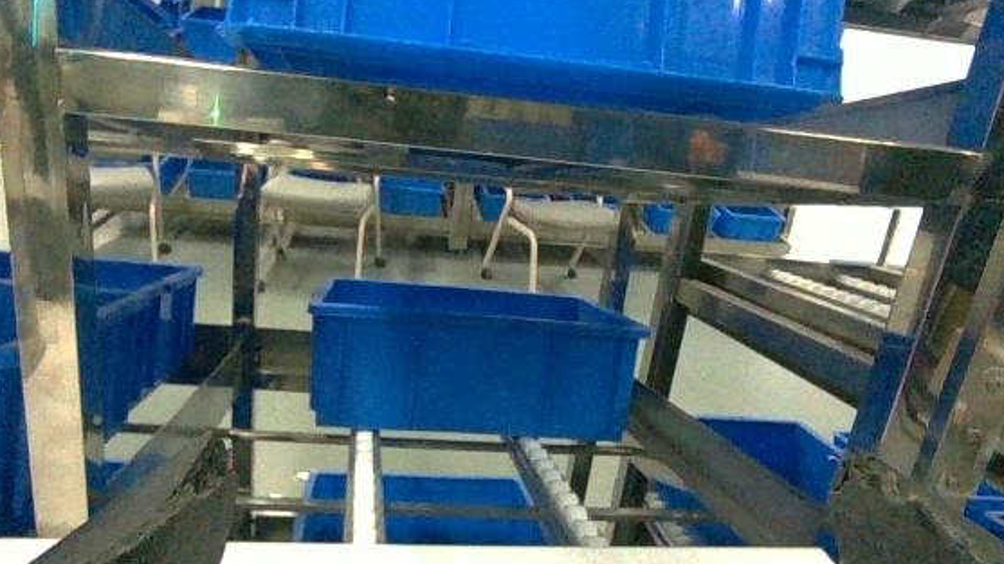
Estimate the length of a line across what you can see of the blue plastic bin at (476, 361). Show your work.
Real size ≈ 45.1 cm
Endpoints: (313, 350), (631, 373)
Size in the image = sqrt((631 - 313)^2 + (373 - 350)^2) = 319 px
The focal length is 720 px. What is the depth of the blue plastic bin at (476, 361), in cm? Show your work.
Depth = focal length * real size / size in the image = 720 * 45.1 / 319 = 101.8 cm
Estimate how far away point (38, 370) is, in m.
0.491
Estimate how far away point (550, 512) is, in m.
0.827
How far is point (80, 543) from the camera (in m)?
0.074
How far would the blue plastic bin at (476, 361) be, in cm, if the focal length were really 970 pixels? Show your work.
Depth = focal length * real size / size in the image = 970 * 45.1 / 319 = 137.1 cm
